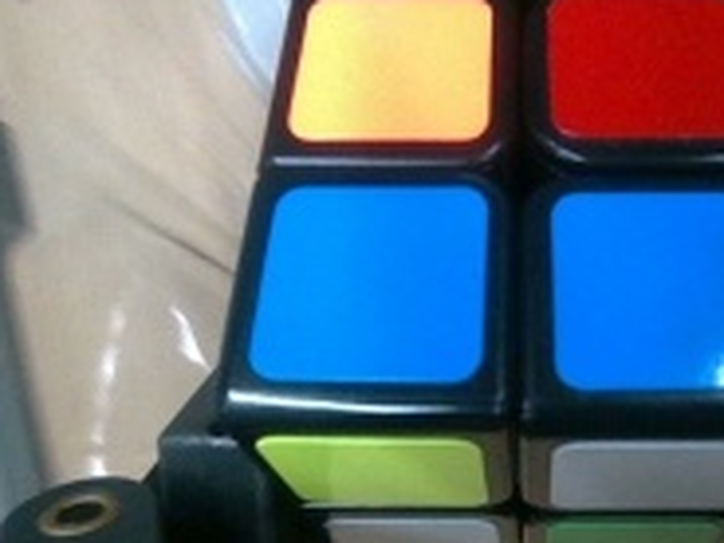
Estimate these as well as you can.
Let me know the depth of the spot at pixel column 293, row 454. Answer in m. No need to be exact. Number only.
0.07
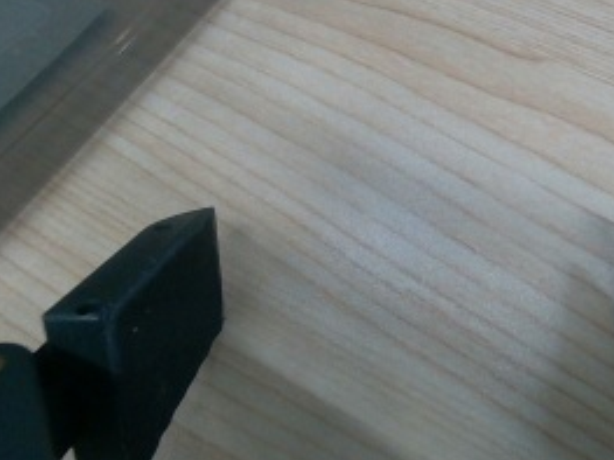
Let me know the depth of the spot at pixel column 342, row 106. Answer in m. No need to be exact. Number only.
0.13
